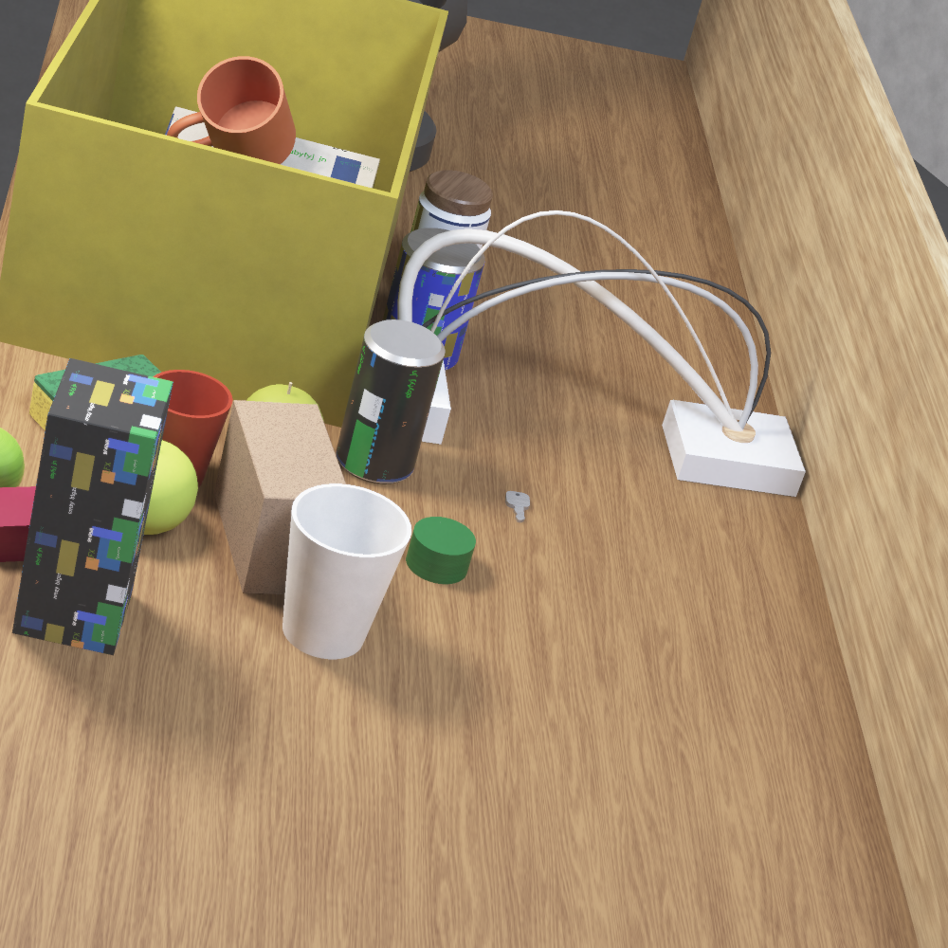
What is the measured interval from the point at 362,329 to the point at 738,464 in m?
0.351

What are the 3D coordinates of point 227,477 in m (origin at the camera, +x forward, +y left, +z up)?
(1.839, 0.189, -0.003)

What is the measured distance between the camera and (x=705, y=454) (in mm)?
2045

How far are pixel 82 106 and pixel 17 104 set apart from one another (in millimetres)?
2137

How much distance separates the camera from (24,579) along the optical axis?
1656mm

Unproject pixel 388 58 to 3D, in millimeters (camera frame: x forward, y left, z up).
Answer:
(2243, 81, 391)

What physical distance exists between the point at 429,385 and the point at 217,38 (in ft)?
1.728

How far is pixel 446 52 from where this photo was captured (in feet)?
8.834

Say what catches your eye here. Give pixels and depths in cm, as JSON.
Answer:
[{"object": "can", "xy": [390, 401], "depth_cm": 189.7}, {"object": "cup", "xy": [337, 579], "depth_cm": 169.0}]

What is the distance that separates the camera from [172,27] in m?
2.246

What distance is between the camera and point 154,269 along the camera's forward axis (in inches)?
76.29

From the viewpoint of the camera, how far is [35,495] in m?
1.617

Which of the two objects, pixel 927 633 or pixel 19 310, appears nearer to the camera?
pixel 927 633

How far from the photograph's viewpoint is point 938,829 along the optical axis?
1638 millimetres

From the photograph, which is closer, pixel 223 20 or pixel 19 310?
pixel 19 310

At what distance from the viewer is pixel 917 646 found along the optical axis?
5.704 feet

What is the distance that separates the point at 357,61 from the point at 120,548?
2.506 ft

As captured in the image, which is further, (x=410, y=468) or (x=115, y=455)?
(x=410, y=468)
